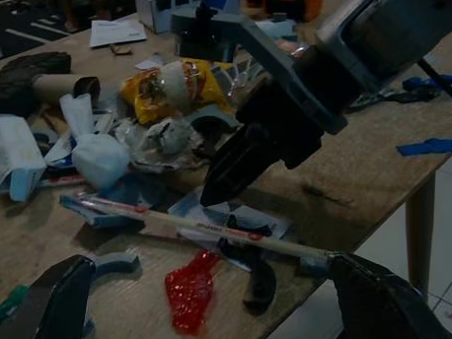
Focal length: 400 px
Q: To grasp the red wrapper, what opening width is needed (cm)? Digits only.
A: 3.3
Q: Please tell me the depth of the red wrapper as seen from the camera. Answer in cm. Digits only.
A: 27.2
